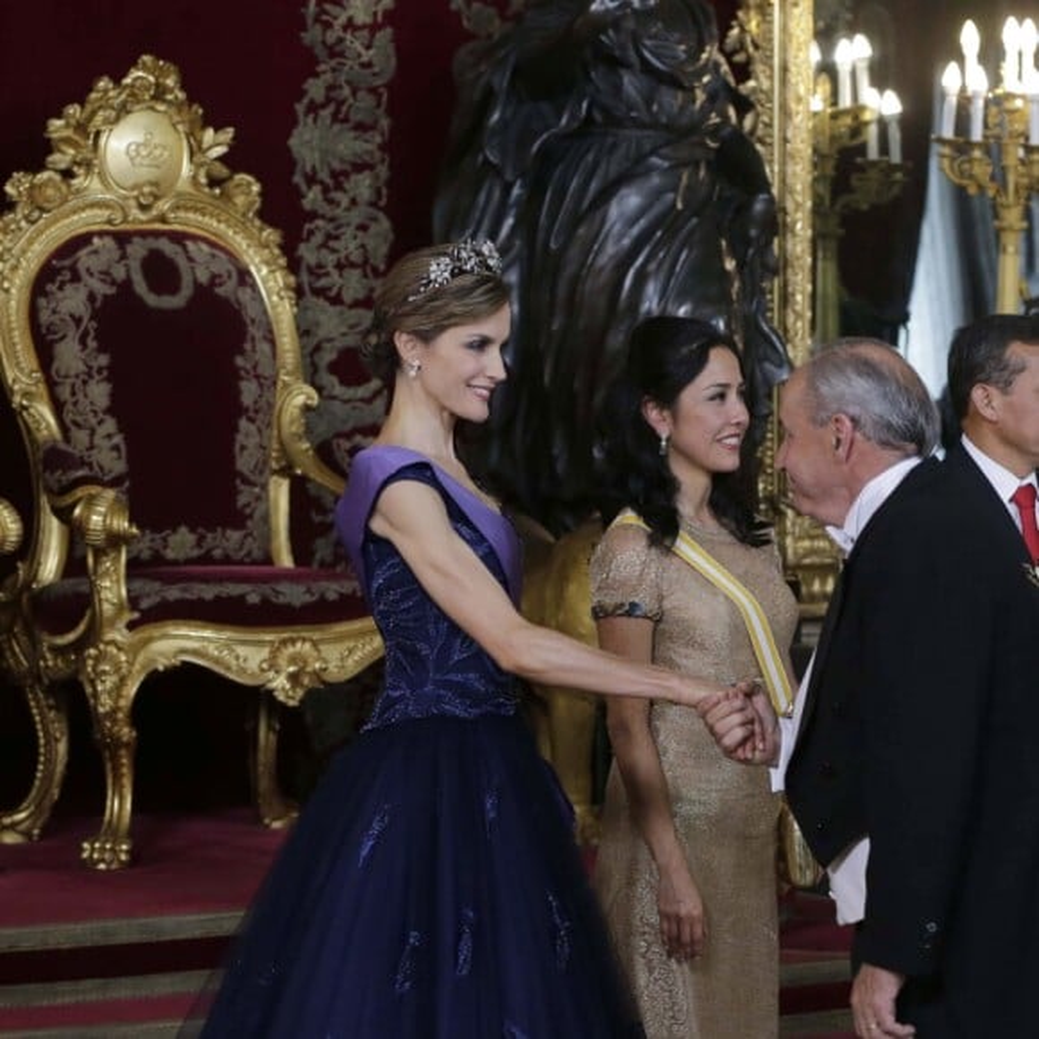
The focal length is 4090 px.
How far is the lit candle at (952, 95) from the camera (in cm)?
1142.7
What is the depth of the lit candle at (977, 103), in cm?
1127.5
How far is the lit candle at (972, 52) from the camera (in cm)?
1125.4
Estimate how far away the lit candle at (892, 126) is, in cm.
1155.7
